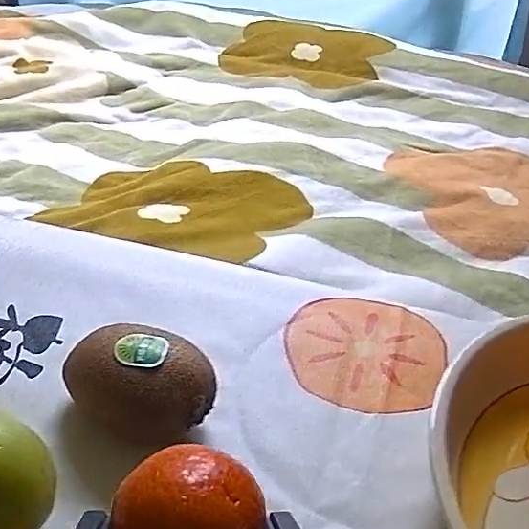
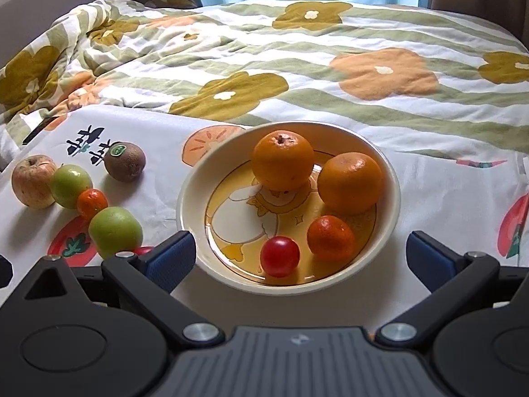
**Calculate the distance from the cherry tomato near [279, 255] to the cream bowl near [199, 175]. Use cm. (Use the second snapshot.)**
12.5

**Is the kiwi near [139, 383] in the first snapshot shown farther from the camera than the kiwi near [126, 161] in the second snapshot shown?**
Nope.

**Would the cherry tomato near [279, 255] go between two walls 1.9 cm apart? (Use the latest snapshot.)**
Nope.

